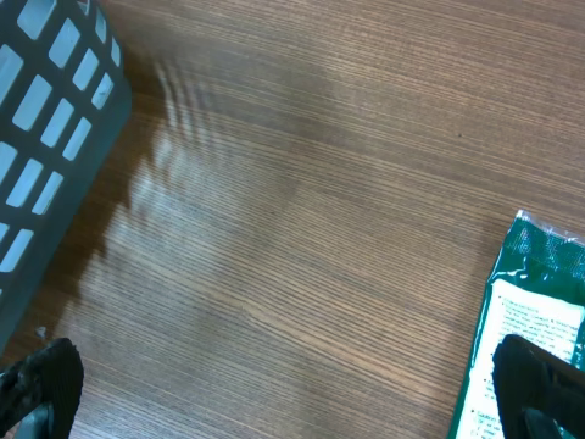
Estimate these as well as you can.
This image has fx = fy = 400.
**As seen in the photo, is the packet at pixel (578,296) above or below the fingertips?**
above

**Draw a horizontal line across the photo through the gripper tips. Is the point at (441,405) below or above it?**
below

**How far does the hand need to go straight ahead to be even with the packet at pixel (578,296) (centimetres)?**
12.0 centimetres

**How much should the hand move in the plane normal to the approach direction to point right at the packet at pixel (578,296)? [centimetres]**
17.3 centimetres to the right and 7.1 centimetres down

